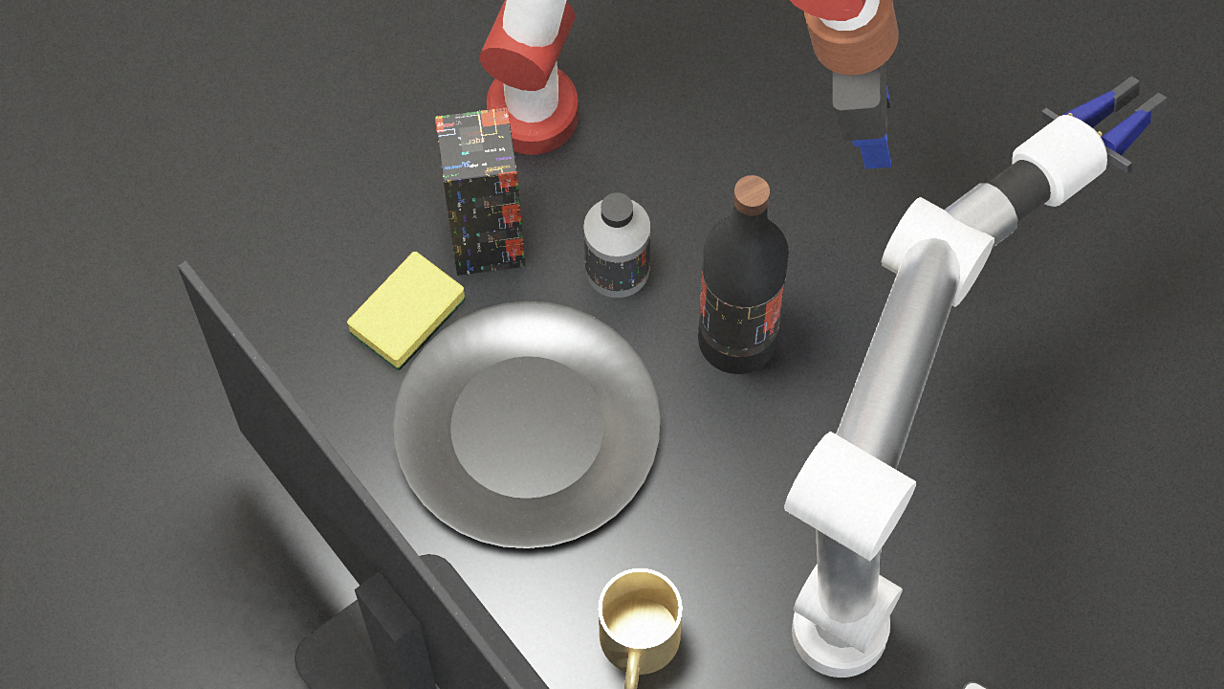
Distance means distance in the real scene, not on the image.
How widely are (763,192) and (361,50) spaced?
1.924 ft

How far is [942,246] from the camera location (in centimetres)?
201.6

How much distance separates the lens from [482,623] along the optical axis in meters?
2.211

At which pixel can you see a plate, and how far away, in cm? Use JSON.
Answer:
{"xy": [526, 424], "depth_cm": 229.7}

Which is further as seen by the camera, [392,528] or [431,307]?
[431,307]

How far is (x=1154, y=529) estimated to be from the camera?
2.255m

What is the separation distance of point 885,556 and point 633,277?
1.173ft

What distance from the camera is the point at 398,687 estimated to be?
82.76 inches

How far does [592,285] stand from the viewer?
2.358 meters

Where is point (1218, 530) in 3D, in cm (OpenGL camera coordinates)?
(56.3, -17.2, -225.4)

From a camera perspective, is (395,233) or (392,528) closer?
(392,528)

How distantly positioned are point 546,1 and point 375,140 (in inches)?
12.60

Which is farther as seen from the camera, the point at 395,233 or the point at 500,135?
the point at 395,233

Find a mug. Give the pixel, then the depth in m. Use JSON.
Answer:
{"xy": [640, 622], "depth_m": 2.216}

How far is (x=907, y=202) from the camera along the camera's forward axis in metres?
2.397

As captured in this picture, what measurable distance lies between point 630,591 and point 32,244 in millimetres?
691

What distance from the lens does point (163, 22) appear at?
8.161 feet

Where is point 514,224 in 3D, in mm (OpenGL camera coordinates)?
(-91, 113, -2285)

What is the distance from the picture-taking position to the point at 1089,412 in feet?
7.556
